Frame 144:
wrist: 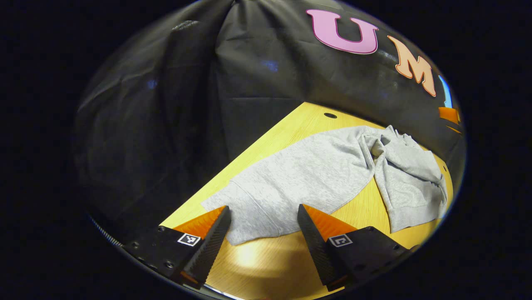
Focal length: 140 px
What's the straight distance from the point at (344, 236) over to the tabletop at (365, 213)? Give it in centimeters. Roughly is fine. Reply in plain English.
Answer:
A string stretched from the point at (344, 236) to the tabletop at (365, 213) would measure 13 centimetres.
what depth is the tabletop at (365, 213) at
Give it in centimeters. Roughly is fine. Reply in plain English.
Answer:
The tabletop at (365, 213) sits 14 centimetres from the camera.
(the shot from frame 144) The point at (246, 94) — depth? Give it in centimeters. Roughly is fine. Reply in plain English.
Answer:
The point at (246, 94) lies at roughly 56 centimetres from the camera.
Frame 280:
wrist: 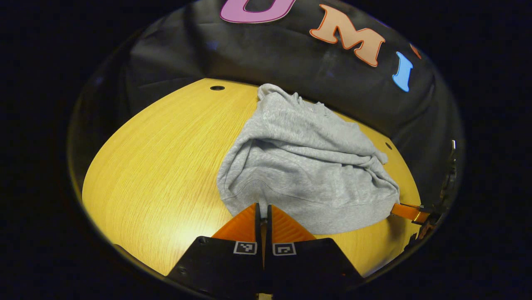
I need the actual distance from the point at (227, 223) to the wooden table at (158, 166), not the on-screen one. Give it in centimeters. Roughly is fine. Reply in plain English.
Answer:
From the point at (227, 223) to the wooden table at (158, 166) it is 15 centimetres.
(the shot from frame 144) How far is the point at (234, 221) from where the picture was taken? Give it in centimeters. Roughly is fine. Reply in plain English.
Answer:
The scene depth at the point at (234, 221) is 13 centimetres.
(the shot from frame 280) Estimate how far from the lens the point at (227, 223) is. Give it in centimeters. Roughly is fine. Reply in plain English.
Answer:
From the look of it, the point at (227, 223) is 10 centimetres from the camera.
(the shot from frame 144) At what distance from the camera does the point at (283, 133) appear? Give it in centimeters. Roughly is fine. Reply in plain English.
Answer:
Seen from the camera, the point at (283, 133) lies at a depth of 32 centimetres.
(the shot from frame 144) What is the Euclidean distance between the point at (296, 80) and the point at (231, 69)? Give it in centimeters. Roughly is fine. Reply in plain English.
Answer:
Measured in 3D, the distance from the point at (296, 80) to the point at (231, 69) is 30 centimetres.
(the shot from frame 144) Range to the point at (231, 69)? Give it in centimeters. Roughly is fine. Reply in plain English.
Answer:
Looking through the camera, the point at (231, 69) is about 47 centimetres away.
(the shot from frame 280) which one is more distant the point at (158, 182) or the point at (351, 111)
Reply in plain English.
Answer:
When the point at (158, 182) and the point at (351, 111) are compared by camera distance, the farther is the point at (351, 111).
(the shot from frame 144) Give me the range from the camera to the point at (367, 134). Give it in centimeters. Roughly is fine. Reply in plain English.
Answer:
In camera coordinates, the point at (367, 134) has a depth of 24 centimetres.
